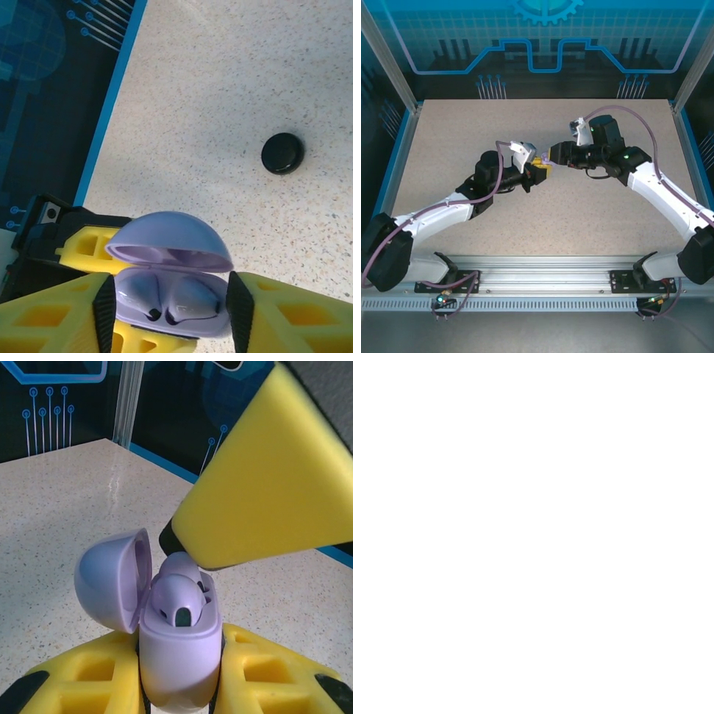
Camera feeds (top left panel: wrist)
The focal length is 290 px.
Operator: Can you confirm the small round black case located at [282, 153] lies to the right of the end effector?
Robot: Yes
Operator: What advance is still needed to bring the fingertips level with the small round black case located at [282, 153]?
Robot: About 9.3 inches.
